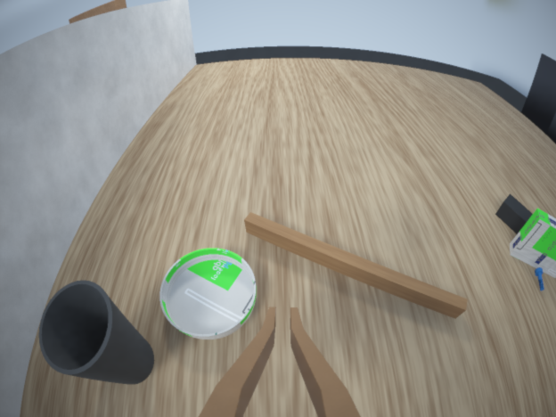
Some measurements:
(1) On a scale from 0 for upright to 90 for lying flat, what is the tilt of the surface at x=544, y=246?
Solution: 0°
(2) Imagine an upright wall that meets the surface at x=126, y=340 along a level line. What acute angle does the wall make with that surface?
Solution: 7°
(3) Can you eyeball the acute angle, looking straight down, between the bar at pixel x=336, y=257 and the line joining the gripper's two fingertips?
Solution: 28°
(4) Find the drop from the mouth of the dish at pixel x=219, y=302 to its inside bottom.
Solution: 1.4 cm
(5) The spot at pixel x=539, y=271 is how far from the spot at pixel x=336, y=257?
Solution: 26.3 cm
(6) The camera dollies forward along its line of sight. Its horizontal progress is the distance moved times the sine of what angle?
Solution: 44°
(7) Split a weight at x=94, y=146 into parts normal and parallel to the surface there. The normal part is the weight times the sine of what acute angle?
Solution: 0°
